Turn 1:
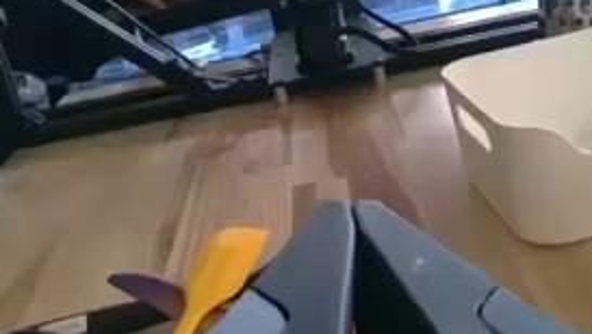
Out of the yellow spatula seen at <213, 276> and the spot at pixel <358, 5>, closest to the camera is the yellow spatula seen at <213, 276>.
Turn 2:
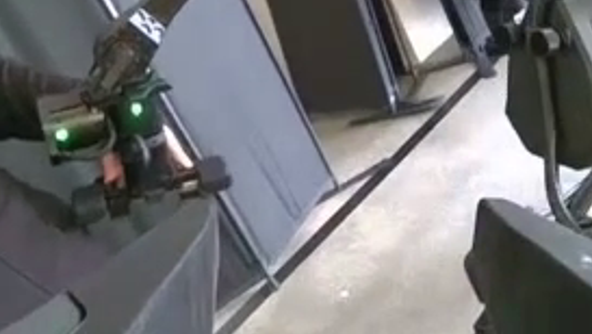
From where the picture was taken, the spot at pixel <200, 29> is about 2.32 m away.
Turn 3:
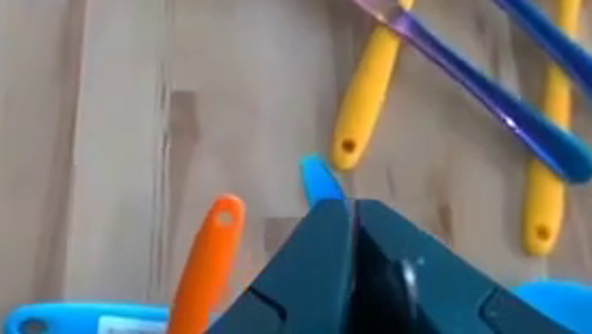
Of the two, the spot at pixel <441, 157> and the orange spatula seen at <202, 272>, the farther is the spot at pixel <441, 157>.
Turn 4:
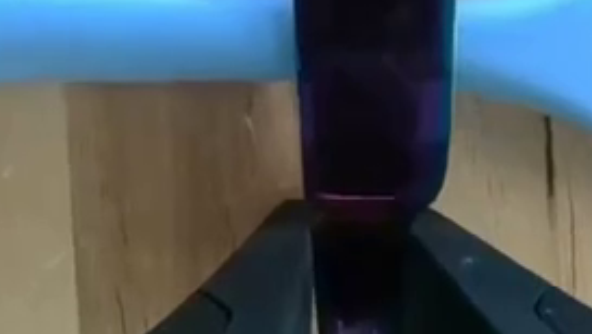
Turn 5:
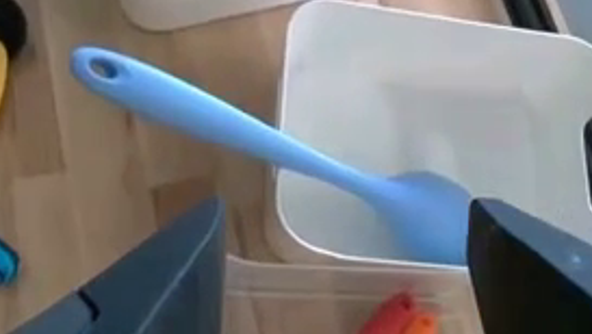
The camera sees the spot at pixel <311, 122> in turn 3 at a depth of 0.34 m.
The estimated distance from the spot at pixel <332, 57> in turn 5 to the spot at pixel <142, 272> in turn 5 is 0.37 m.
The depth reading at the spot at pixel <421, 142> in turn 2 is 2.84 m.
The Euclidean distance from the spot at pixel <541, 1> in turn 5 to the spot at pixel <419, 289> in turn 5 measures 0.23 m.
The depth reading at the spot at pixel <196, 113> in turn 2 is 2.27 m.
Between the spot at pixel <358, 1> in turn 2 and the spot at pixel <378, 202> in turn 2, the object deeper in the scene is the spot at pixel <358, 1> in turn 2.
